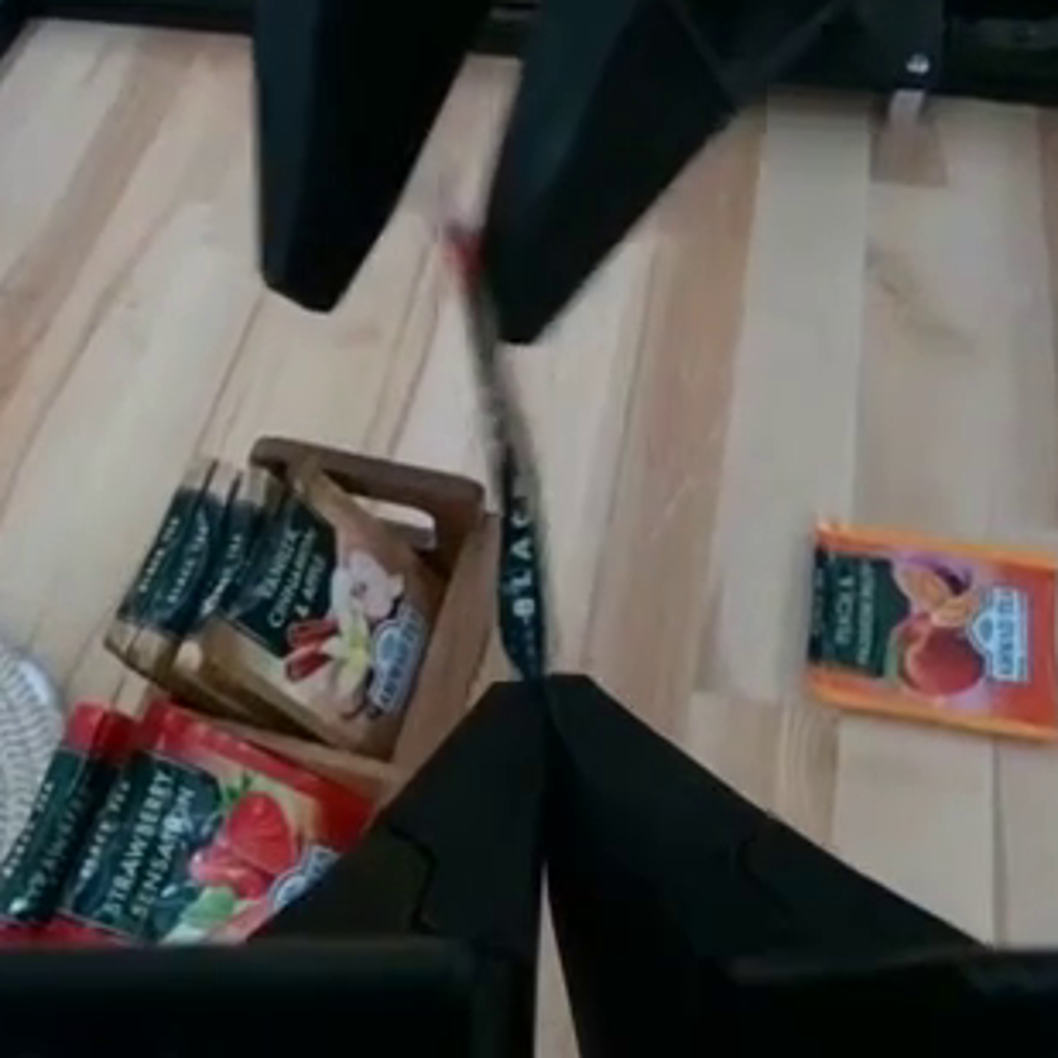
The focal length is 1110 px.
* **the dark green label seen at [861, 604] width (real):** 0.028 m.
